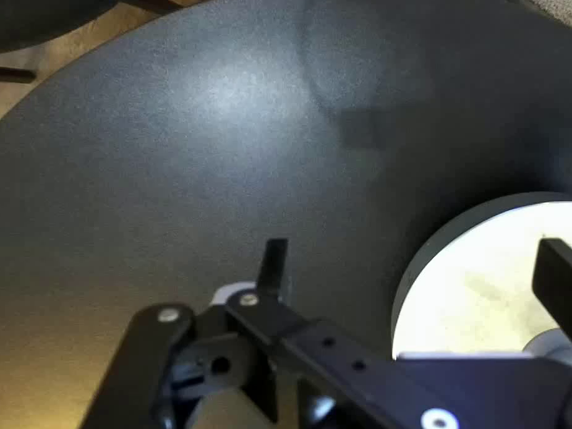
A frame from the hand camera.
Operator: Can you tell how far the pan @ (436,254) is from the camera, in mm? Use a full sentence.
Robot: The pan @ (436,254) is at a depth of 378 mm.
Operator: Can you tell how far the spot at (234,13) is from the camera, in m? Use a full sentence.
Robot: The spot at (234,13) has a depth from the camera of 0.408 m.
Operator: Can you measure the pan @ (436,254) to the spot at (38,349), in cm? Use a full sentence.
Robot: As the crow flies, the pan @ (436,254) to the spot at (38,349) is 44.1 cm.
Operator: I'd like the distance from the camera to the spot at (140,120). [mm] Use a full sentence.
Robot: The spot at (140,120) is at a depth of 445 mm.
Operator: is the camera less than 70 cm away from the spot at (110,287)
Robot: Yes
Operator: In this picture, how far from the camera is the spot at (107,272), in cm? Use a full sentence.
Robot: The z-distance from the camera to the spot at (107,272) is 49.3 cm.
